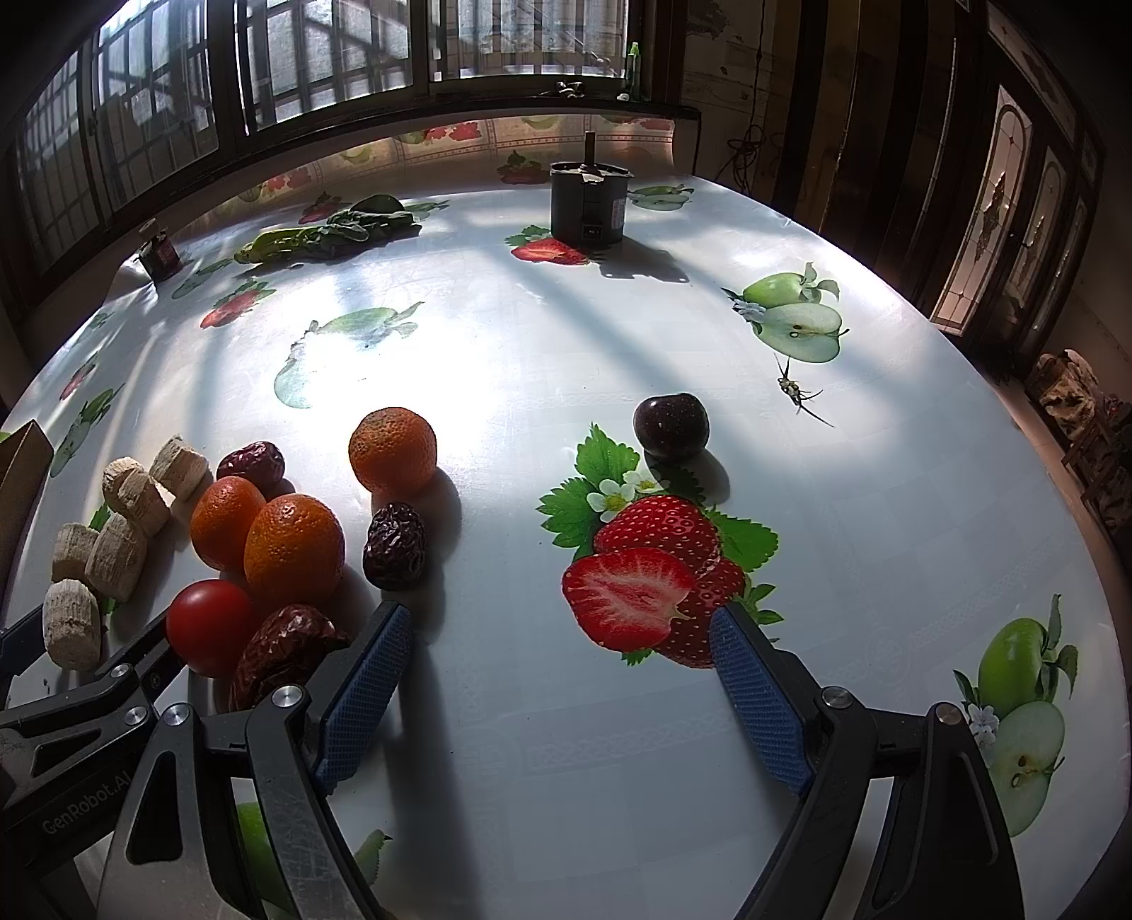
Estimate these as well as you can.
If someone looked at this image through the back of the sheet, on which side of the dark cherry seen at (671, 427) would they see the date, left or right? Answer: right
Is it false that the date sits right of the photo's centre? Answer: yes
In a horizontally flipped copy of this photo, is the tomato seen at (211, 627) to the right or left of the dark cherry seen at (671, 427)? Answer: right
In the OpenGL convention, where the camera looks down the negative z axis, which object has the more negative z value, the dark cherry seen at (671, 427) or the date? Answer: the dark cherry
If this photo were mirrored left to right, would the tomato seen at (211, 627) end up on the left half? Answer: no
